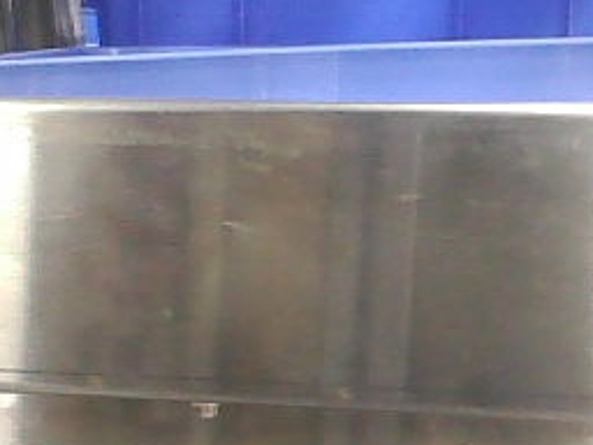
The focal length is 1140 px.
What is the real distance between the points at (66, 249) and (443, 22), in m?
0.526
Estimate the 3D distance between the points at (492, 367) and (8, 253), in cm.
11.3
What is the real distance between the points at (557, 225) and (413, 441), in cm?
7.3
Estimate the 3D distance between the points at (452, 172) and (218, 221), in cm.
5.2
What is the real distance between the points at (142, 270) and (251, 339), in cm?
3.0
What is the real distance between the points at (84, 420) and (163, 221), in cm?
7.1
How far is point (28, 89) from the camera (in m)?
0.508
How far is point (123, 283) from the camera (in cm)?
26.2
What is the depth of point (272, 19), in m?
0.736
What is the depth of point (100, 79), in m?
0.502
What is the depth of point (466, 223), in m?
0.247
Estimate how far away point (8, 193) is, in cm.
26.0
